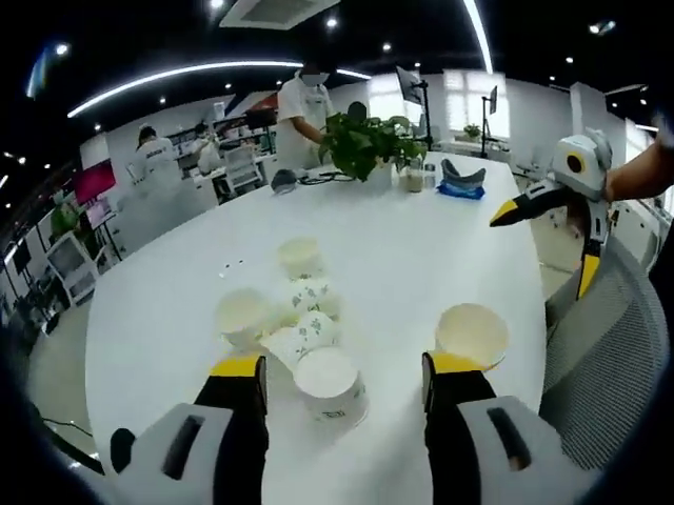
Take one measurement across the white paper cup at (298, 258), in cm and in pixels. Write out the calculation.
Actual span ≈ 5.9 cm
Edges: (280, 262), (320, 255)
Span in pixels = sqrt((320 - 280)^2 + (262 - 255)^2) = 41 px
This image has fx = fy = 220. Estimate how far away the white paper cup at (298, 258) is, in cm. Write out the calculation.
Depth = focal length * actual span / span in pixels = 220 * 5.9 / 41 = 31.7 cm
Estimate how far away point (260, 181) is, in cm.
295.9
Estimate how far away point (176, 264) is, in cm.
51.3
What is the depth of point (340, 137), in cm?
68.0
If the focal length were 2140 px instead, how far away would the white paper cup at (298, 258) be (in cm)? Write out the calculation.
Depth = focal length * actual span / span in pixels = 2140 * 5.9 / 41 = 308.0 cm
